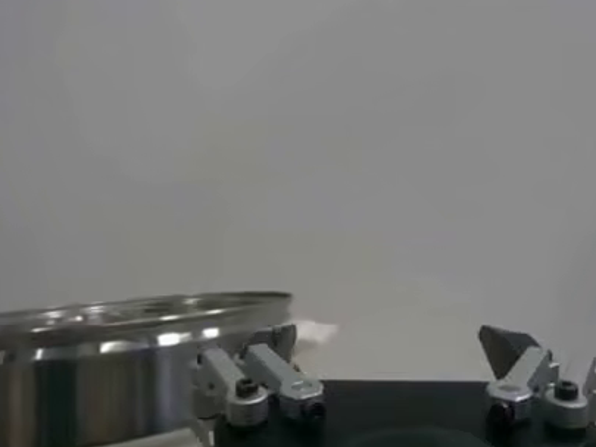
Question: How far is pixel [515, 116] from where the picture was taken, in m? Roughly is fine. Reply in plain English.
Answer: The depth of pixel [515, 116] is 0.57 m.

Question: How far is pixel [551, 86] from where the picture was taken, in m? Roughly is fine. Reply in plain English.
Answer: The depth of pixel [551, 86] is 0.56 m.

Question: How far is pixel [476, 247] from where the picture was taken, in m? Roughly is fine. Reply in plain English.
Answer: The depth of pixel [476, 247] is 0.59 m.

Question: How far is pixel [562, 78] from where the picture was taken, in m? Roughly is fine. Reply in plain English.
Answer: The depth of pixel [562, 78] is 0.56 m.

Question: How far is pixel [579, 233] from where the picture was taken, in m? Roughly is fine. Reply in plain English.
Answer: The depth of pixel [579, 233] is 0.57 m.

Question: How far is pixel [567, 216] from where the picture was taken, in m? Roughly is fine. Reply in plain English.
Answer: The depth of pixel [567, 216] is 0.57 m.

